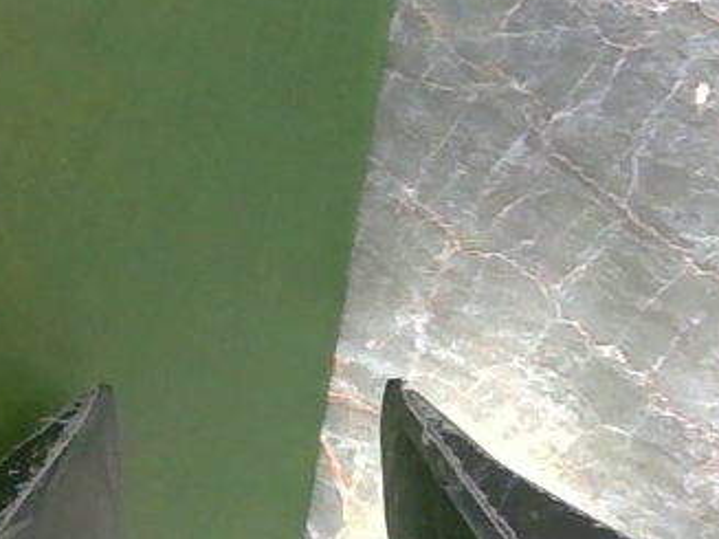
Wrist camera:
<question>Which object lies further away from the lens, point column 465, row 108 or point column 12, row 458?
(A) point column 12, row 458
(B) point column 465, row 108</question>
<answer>B</answer>
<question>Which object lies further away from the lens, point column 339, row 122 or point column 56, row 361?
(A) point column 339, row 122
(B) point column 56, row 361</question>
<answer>A</answer>
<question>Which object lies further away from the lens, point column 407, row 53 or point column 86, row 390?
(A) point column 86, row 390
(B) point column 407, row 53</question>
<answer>B</answer>
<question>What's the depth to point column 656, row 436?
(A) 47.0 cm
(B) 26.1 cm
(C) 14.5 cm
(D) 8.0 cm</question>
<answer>B</answer>
